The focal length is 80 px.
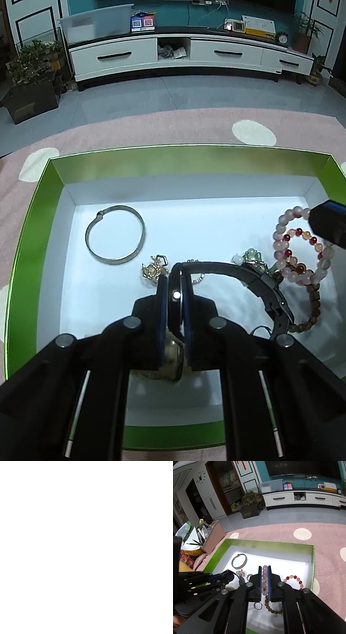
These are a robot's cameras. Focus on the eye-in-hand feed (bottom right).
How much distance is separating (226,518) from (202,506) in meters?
2.222

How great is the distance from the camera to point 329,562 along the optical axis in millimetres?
166

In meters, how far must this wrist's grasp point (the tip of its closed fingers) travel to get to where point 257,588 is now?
0.056

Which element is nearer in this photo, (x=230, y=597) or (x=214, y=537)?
(x=230, y=597)

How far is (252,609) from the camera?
157 mm

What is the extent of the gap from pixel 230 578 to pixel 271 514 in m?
1.479

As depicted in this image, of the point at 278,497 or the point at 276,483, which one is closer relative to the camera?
the point at 276,483

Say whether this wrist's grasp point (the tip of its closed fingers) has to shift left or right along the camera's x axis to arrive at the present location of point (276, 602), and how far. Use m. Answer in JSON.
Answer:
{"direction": "right", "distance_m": 0.027}

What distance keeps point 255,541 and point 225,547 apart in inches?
4.94

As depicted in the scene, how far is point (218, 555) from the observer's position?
0.253 metres

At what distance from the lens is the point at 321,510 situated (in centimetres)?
110.8

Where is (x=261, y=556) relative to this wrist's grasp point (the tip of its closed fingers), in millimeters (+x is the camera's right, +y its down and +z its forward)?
(-4, -6, 132)

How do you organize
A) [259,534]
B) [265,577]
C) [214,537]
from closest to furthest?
[265,577], [259,534], [214,537]

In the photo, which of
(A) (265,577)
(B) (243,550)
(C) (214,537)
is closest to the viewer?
(A) (265,577)

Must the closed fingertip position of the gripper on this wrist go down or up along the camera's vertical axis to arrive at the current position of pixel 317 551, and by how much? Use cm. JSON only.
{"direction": "up", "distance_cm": 2.2}

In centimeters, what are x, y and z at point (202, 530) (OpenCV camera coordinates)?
(-31.3, -9.0, 36.0)

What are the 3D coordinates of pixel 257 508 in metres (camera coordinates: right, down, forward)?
(-0.054, -0.753, 1.476)

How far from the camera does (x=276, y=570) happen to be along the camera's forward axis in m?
0.215

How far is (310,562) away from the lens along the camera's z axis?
0.167 meters

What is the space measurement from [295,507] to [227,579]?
1.718 meters

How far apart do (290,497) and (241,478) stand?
4.016 feet

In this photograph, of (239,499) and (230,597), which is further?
(239,499)

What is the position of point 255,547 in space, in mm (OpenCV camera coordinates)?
(-11, 1, 239)

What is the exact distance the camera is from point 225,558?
28.1cm

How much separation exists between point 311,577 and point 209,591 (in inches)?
6.71

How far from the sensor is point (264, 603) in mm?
160

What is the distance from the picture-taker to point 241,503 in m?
3.068
